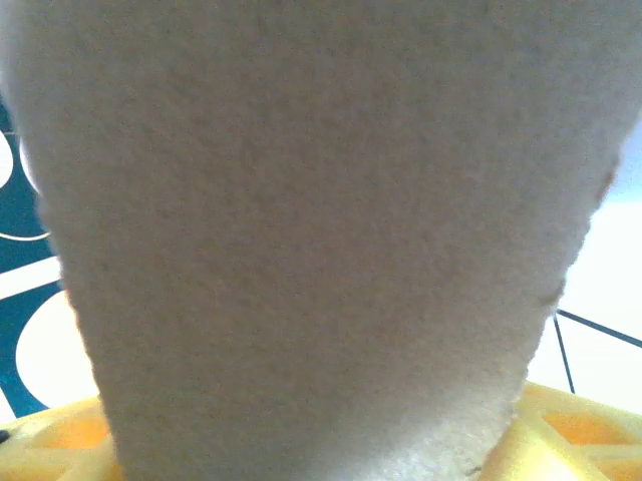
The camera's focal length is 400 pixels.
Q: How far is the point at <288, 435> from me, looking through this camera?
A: It's roughly 2.4 inches from the lens.
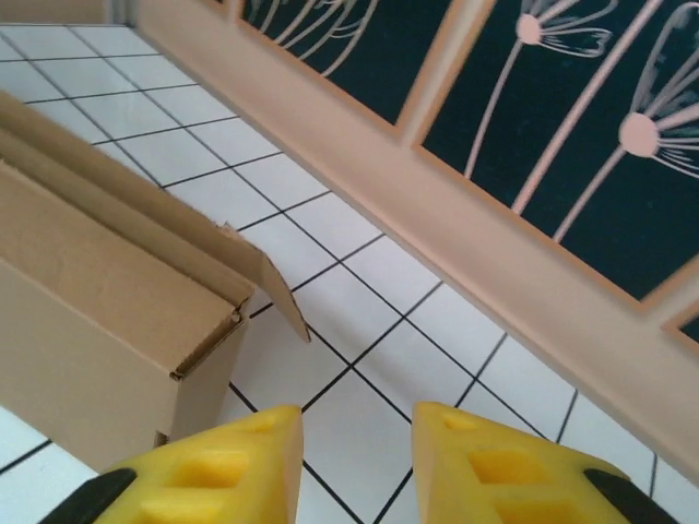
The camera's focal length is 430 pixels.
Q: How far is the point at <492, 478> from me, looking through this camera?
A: It's roughly 2.8 inches from the lens.
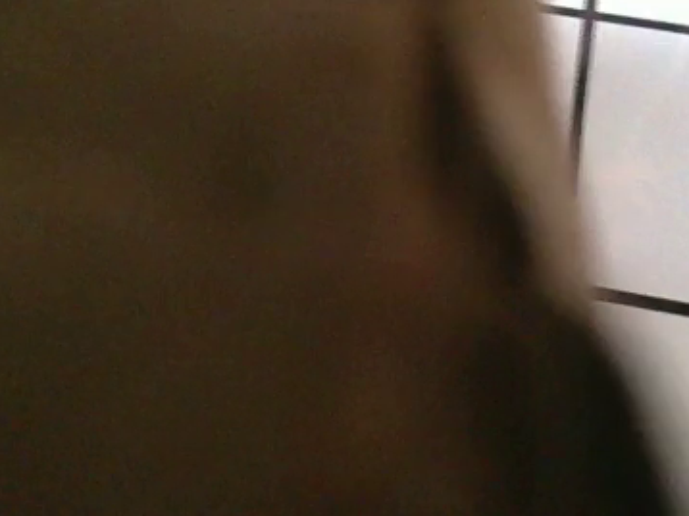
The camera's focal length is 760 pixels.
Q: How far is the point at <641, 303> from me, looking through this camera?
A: It's roughly 7.2 inches from the lens.
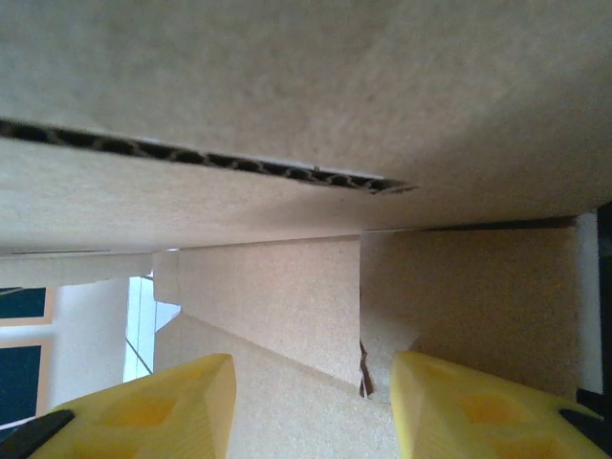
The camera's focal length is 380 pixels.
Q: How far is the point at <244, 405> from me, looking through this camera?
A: It's roughly 7.9 inches from the lens.
